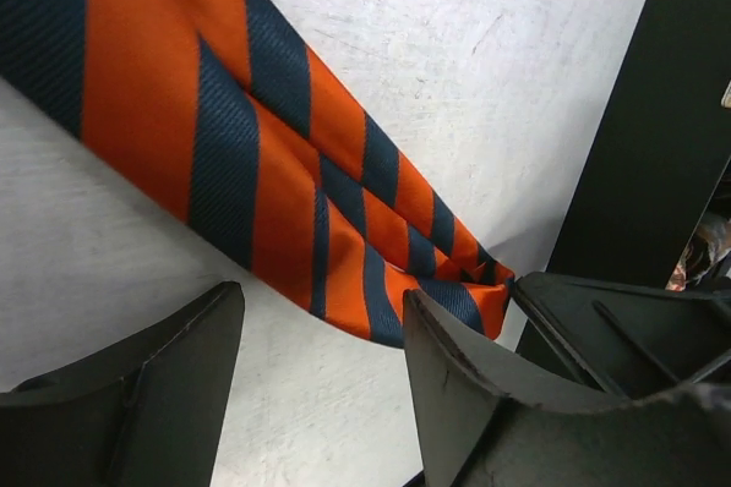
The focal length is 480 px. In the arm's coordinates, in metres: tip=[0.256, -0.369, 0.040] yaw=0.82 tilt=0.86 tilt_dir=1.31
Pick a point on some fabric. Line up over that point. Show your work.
Fabric: pixel (149, 47)
Spot straight below the gripper: (300, 284)
Error right in the picture ≈ -0.036 m
Error up in the picture ≈ 0.075 m
Picture right, in the arm's axes = (cos(yaw), sin(yaw)) = (cos(0.82), sin(0.82)) = (0.682, 0.731)
Picture up, in the arm's axes = (-sin(yaw), cos(yaw)) = (-0.731, 0.682)
Move = error right * picture right + error up * picture up = -0.036 * (0.682, 0.731) + 0.075 * (-0.731, 0.682) = (-0.079, 0.025) m
Target = tip + move = (0.256, -0.369) + (-0.079, 0.025) = (0.177, -0.344) m
Length of the move = sqrt((-0.079)^2 + 0.025^2) = 0.083 m
Lined up to begin with (within 0.02 m)? 0.083 >= 0.02, so no
